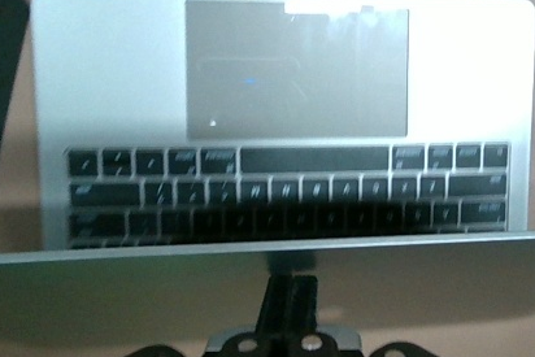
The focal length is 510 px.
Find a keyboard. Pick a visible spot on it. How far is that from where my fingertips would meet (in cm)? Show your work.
Where the fingertips would meet: pixel (293, 306), depth ≈ 16.4 cm
Keyboard: pixel (134, 195), depth ≈ 29.7 cm
Ahead = object depth − fingertip depth = 29.7 − 16.4 = 13.3 cm
Right of the fingertips ≈ -10.2 cm
Down from the fingertips ≈ -1.5 cm
Straight-line distance = √(ahead² + right² + down²) = √(13.3² + (-10.2)² + (-1.5)²) = 16.8 cm
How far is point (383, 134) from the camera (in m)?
0.315
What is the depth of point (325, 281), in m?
0.189
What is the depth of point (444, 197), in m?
0.324
